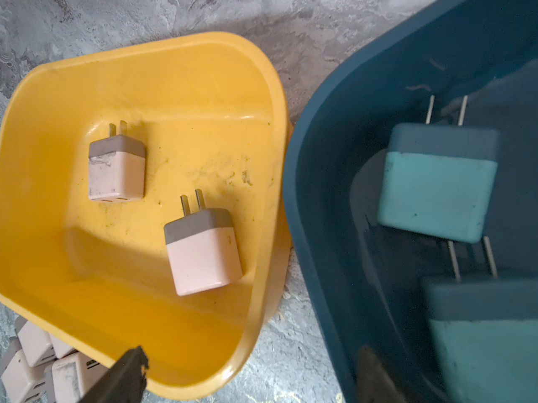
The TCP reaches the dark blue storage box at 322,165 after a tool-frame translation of 30mm right, 44mm up and 67mm forward.
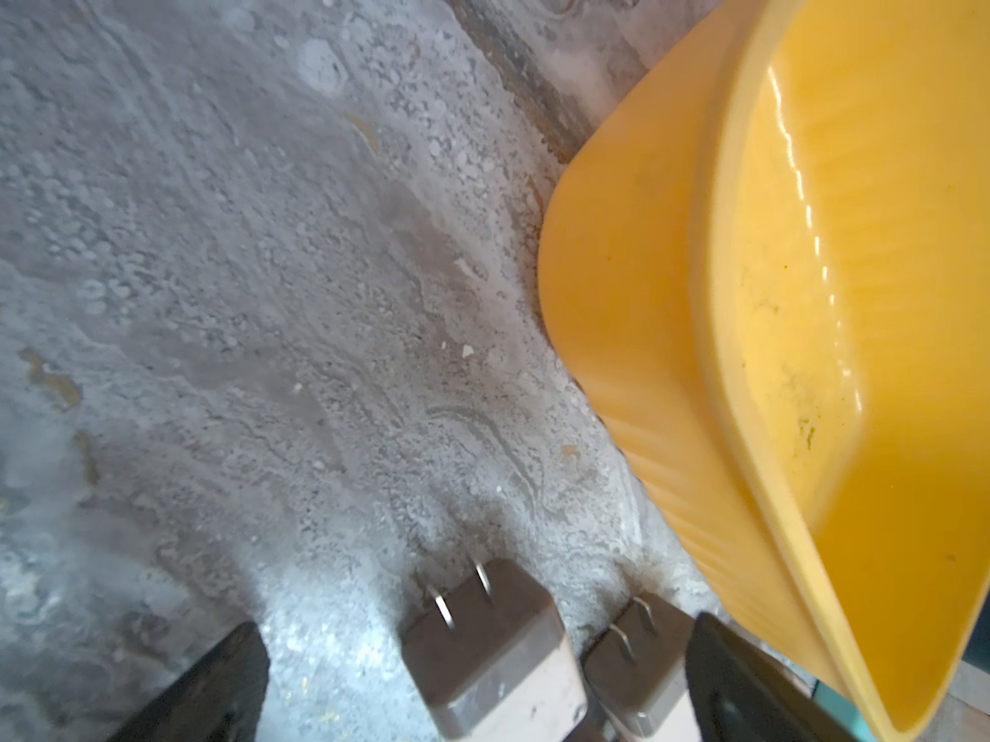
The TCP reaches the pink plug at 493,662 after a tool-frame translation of 4mm right, 15mm down and 4mm forward.
